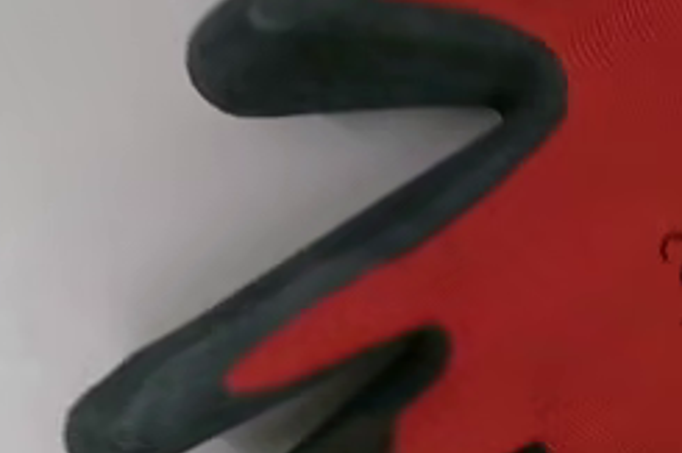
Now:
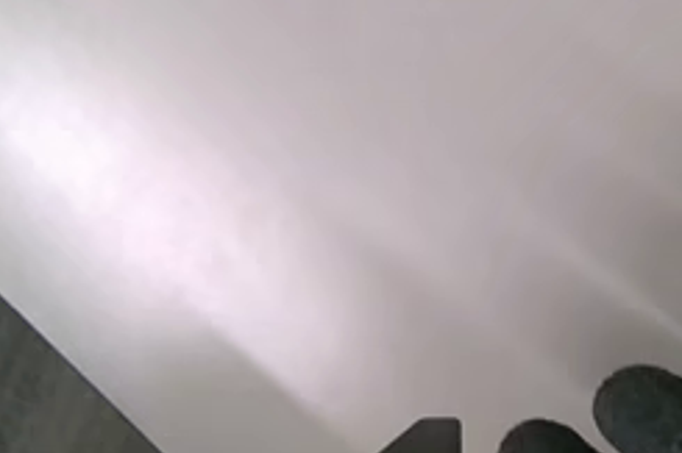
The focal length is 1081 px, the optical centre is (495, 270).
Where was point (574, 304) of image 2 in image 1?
out of view
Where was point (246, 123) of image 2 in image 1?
out of view
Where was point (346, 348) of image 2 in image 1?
out of view
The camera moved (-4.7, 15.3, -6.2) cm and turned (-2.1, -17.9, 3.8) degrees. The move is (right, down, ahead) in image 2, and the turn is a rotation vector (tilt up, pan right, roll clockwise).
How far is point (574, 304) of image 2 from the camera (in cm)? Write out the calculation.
In image 1: out of view, so can't triangulate
Depth by eye ≈ 30.4 cm
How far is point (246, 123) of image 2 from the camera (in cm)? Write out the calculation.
In image 1: out of view, so can't triangulate
Depth by eye ≈ 35.6 cm
